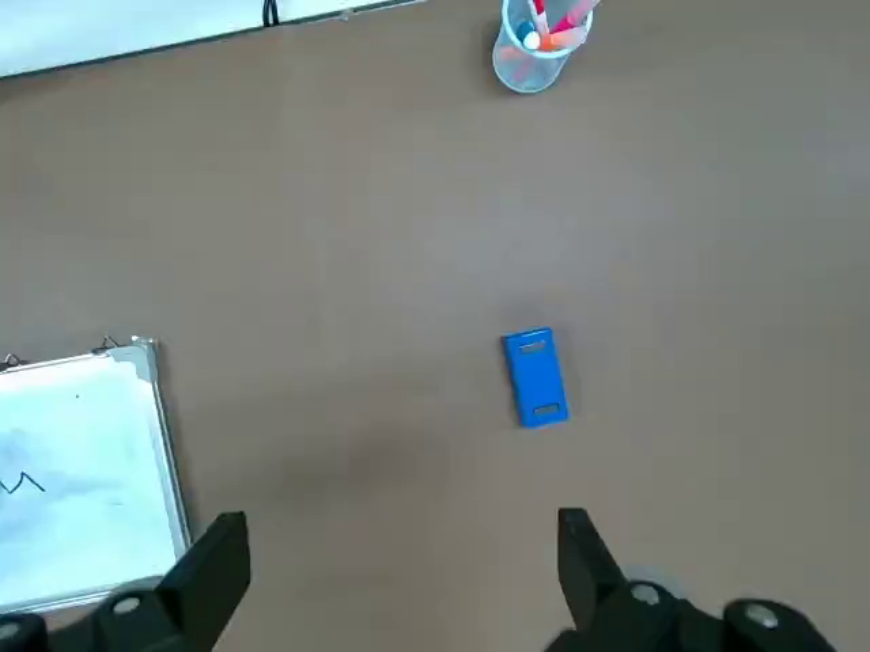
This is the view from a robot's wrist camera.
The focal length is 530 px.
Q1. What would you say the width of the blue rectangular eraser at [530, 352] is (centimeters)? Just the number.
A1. 5.2

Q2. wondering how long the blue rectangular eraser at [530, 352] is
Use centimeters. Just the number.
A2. 10.8

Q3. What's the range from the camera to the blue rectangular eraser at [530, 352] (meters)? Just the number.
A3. 0.595

